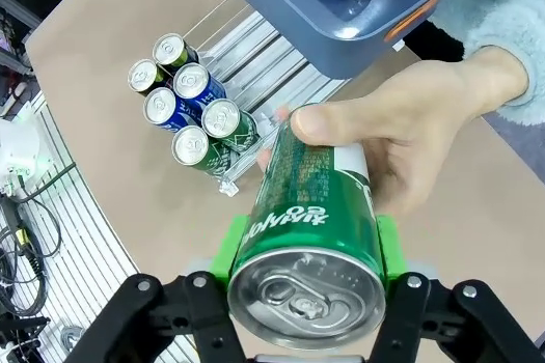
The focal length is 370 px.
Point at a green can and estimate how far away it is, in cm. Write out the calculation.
Pixel: (225, 122)
Edge pixels: (219, 139), (241, 111)
Apparent size = sqrt((241 - 219)^2 + (139 - 111)^2) = 36 px
Real size ≈ 4.6 cm
Distance from the camera = focal length * real size / apparent size = 370 * 4.6 / 36 = 47.3 cm
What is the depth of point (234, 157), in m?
0.556
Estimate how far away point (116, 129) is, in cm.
64.6
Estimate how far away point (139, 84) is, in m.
0.515
